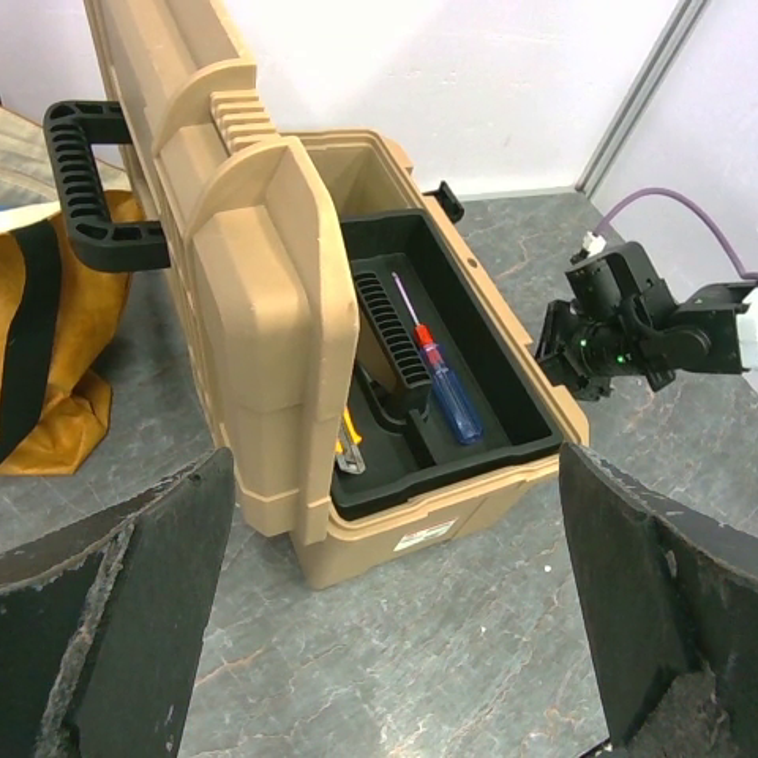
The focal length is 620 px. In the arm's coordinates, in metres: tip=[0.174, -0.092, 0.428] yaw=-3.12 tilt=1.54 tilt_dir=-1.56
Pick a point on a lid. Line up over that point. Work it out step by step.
Lid: at (259, 277)
Spot straight below the gripper: (265, 742)
Offset right in the image ≈ -0.042 m
Offset up in the image ≈ 0.084 m
Image right, in the arm's axes = (cos(yaw), sin(yaw)) = (cos(-3.12), sin(-3.12)) = (-1.000, -0.022)
Image up, in the arm's axes = (-sin(yaw), cos(yaw)) = (0.022, -1.000)
Move = offset right * image right + offset up * image up = -0.042 * (-1.000, -0.022) + 0.084 * (0.022, -1.000) = (0.044, -0.083) m
Target = tip + move = (0.174, -0.092) + (0.044, -0.083) = (0.218, -0.175) m
Length of the move = sqrt(0.044^2 + (-0.083)^2) = 0.094 m
Already lined up (within 0.02 m)? 0.094 >= 0.02, so no
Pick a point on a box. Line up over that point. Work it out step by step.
Box: at (270, 217)
Spot straight below the gripper: (265, 742)
Offset right in the image ≈ -0.043 m
Offset up in the image ≈ 0.113 m
Image right, in the arm's axes = (cos(yaw), sin(yaw)) = (cos(-3.12), sin(-3.12)) = (-1.000, -0.022)
Image up, in the arm's axes = (-sin(yaw), cos(yaw)) = (0.022, -1.000)
Move = offset right * image right + offset up * image up = -0.043 * (-1.000, -0.022) + 0.113 * (0.022, -1.000) = (0.045, -0.112) m
Target = tip + move = (0.174, -0.092) + (0.045, -0.112) = (0.219, -0.204) m
Length of the move = sqrt(0.045^2 + (-0.112)^2) = 0.121 m
Already lined up (within 0.02 m)? 0.121 >= 0.02, so no
